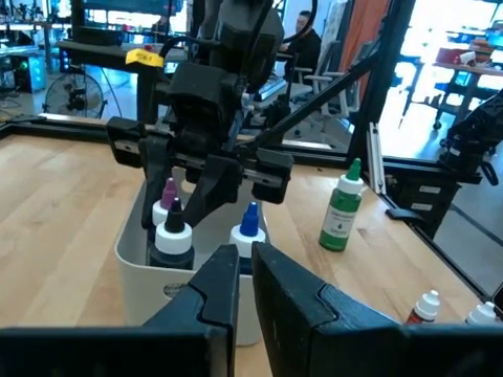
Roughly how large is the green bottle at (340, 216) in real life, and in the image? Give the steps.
Physical size ≈ 12.1 cm
Endpoints: (331, 249), (358, 158)
Apparent size = √((358 - 331)² + (249 - 158)²) = 95 px
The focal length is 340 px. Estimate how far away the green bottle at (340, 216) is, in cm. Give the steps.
Distance from the camera = focal length × physical size / apparent size = 340 × 12.1 / 95 = 43.3 cm
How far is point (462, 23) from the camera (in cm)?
352.3
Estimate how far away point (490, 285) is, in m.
1.843
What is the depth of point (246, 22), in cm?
29.9
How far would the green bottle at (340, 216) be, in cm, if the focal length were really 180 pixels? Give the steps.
Distance from the camera = focal length × physical size / apparent size = 180 × 12.1 / 95 = 22.9 cm
